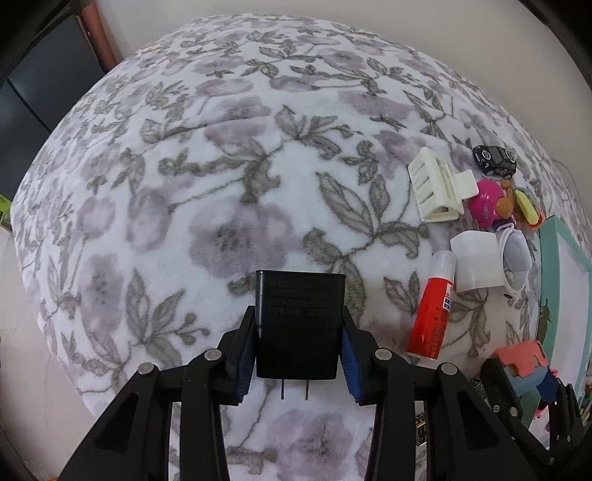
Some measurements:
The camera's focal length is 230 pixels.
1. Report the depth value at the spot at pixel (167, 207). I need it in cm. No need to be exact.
15
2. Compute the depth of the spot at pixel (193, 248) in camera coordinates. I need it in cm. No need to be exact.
14
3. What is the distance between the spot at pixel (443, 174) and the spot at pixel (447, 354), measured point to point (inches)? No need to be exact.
5
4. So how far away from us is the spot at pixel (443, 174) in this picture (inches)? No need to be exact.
5
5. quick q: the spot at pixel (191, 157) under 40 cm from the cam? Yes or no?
yes
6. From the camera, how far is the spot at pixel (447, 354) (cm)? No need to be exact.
13
